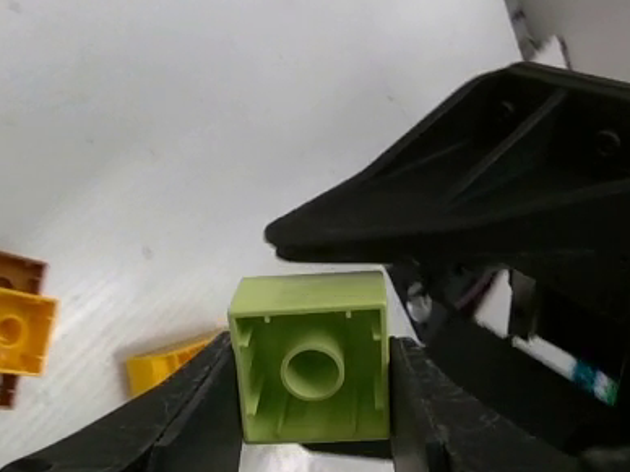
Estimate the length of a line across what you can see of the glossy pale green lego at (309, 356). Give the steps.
True size ≈ 3.6 cm
Edge pixels: (306, 276), (314, 440)
Size in pixels = √((314 − 306)² + (440 − 276)²) = 164 px
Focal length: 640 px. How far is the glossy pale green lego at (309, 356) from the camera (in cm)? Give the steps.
Depth = focal length × true size / size in pixels = 640 × 3.6 / 164 = 14.0 cm
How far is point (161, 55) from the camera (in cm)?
32.9
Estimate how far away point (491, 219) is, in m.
0.129
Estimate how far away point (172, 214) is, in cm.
33.6
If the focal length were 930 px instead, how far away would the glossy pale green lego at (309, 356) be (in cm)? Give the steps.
Depth = focal length × true size / size in pixels = 930 × 3.6 / 164 = 20.4 cm
